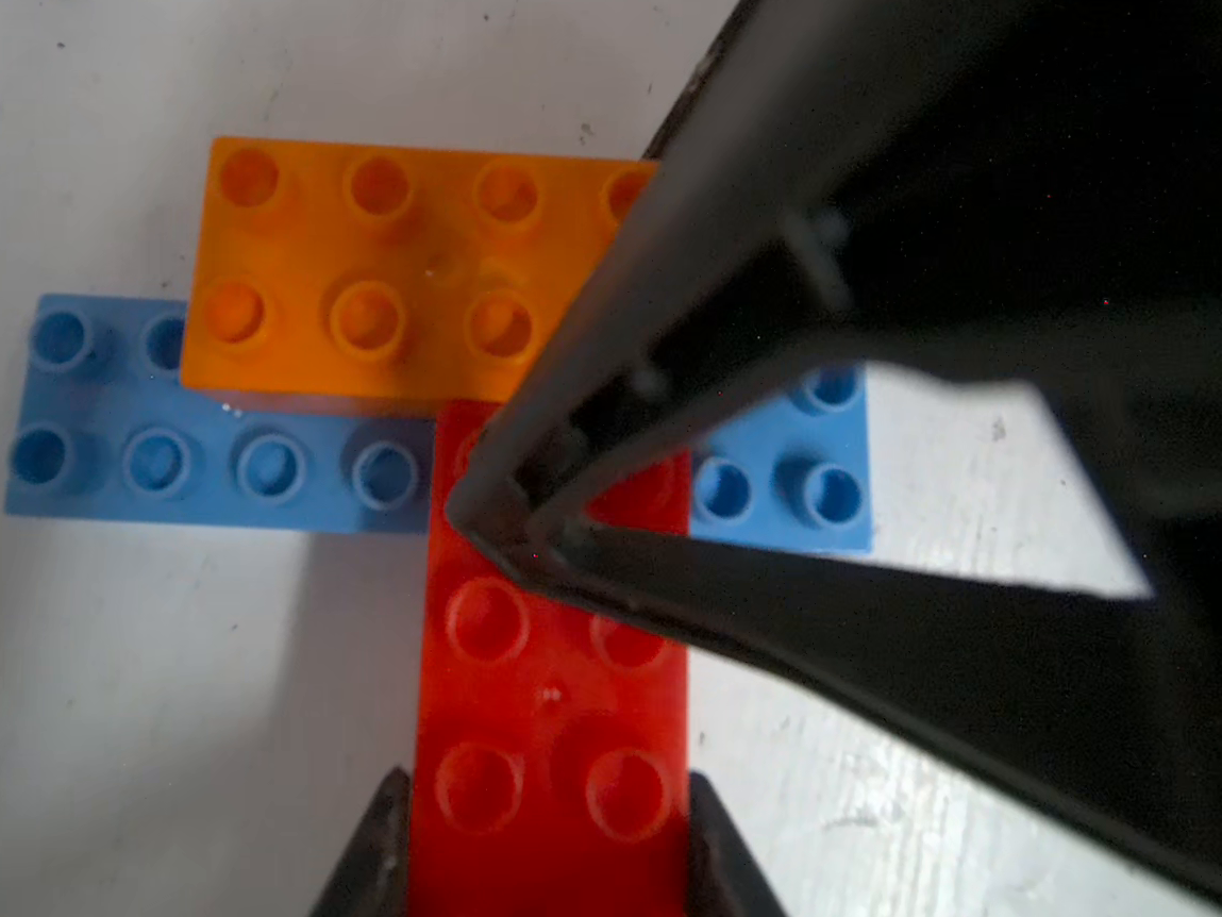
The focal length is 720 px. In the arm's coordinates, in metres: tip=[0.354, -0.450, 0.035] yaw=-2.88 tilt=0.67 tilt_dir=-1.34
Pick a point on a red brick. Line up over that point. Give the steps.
Red brick: at (555, 680)
Going straight down, the gripper lands at: (543, 793)
Gap right in the image ≈ 0.001 m
Gap up in the image ≈ 0.015 m
Image right, in the arm's axes = (cos(yaw), sin(yaw)) = (cos(-2.88), sin(-2.88)) = (-0.966, -0.259)
Image up, in the arm's axes = (-sin(yaw), cos(yaw)) = (0.259, -0.966)
Move = gap right × image right + gap up × image up = 0.001 × (-0.966, -0.259) + 0.015 × (0.259, -0.966) = (0.003, -0.015) m
New position = tip + move = (0.354, -0.450) + (0.003, -0.015) = (0.357, -0.465) m
Length of the move = √(0.003² + (-0.015)²) = 0.015 m
Lined up to begin with (within 0.02 m)? 0.015 < 0.02, so yes
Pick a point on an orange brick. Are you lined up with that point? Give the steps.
Orange brick: at (379, 263)
Going straight down, the gripper lands at: (543, 793)
Gap right in the image ≈ -0.022 m
Gap up in the image ≈ 0.064 m
Image right, in the arm's axes = (cos(yaw), sin(yaw)) = (cos(-2.88), sin(-2.88)) = (-0.966, -0.259)
Image up, in the arm's axes = (-sin(yaw), cos(yaw)) = (0.259, -0.966)
Move = gap right × image right + gap up × image up = -0.022 × (-0.966, -0.259) + 0.064 × (0.259, -0.966) = (0.038, -0.056) m
New position = tip + move = (0.354, -0.450) + (0.038, -0.056) = (0.392, -0.506) m
Length of the move = √(0.038² + (-0.056)²) = 0.068 m
Lined up (within 0.02 m)? 0.068 ≥ 0.02, so no
